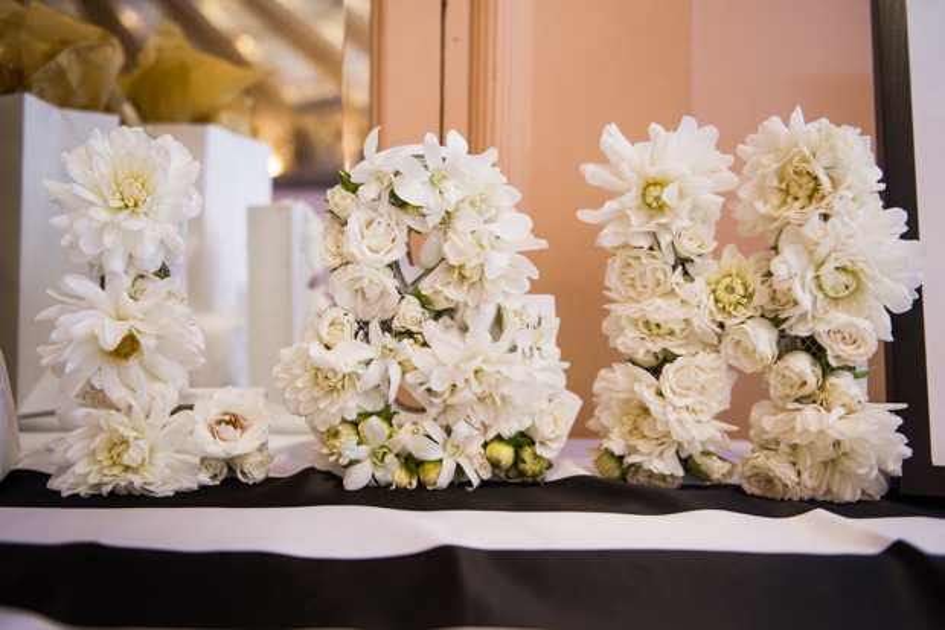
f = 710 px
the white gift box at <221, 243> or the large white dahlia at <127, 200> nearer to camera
the large white dahlia
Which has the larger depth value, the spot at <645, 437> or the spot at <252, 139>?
the spot at <252, 139>
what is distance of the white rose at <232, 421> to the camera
48.1 cm
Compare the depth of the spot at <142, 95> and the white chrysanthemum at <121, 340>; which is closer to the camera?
the white chrysanthemum at <121, 340>
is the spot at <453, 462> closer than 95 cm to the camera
yep
